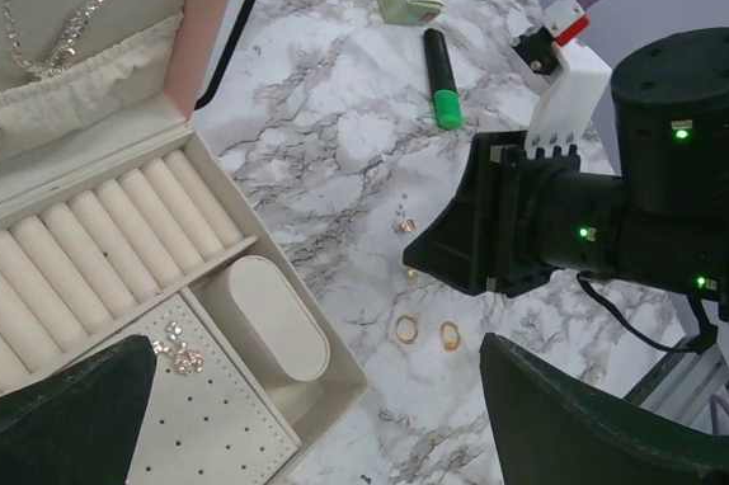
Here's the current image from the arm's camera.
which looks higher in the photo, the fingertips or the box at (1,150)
The box at (1,150)
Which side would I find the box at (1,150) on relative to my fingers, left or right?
Left
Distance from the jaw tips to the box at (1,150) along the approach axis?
9.2 centimetres
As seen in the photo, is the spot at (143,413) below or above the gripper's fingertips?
Below
